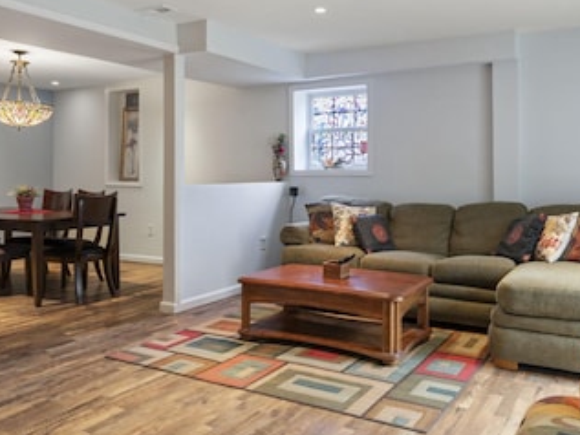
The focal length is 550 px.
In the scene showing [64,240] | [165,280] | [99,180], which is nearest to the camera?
[165,280]

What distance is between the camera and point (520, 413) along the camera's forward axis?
2747mm

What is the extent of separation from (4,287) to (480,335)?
183 inches

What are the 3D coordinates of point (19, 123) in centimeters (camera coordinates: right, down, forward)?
(-289, -104, 615)

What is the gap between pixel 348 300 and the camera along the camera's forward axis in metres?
3.57

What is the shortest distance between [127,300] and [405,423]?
3.35m

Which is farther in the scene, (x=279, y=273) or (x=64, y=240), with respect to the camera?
(x=64, y=240)

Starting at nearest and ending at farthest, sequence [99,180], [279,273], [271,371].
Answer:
[271,371] < [279,273] < [99,180]

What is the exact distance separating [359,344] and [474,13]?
266cm

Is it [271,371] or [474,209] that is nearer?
[271,371]

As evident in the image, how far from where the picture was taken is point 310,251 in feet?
16.0

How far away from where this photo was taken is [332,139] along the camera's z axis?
6.04 metres

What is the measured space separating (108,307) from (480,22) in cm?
403

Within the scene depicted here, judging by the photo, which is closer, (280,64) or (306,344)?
(306,344)

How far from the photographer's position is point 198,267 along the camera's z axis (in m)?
5.11

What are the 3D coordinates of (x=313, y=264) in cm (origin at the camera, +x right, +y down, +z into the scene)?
(22, 39, 481)

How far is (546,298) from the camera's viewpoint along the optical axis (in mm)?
3234

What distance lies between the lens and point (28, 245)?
18.8ft

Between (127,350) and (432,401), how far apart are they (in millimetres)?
2056

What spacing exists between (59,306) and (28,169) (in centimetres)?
372

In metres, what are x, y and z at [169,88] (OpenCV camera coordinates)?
(-1.02, -1.12, 4.78)

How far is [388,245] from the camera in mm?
4946

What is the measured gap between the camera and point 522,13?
13.3ft
